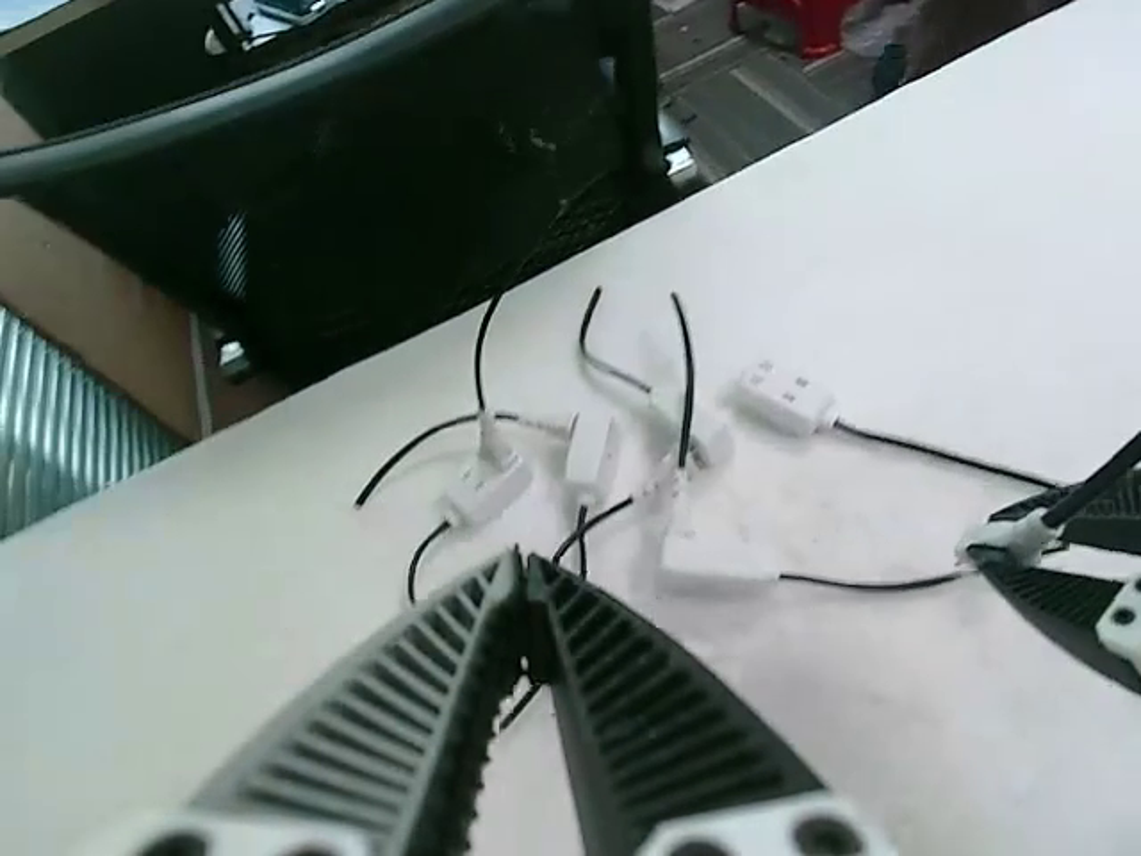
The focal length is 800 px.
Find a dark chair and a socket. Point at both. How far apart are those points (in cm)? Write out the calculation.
Dark chair: pixel (394, 159), depth ≈ 61.9 cm
Socket: pixel (787, 396), depth ≈ 43.1 cm
Difference across the image ≈ 31.4 cm
Depth difference = 61.9 − 43.1 = 18.8 cm
Straight-line distance = √(difference across the image² + depth difference²) = √(31.4² + 18.8²) = 36.6 cm
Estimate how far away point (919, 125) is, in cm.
56.0
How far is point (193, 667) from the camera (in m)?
0.461
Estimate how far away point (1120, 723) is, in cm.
32.3
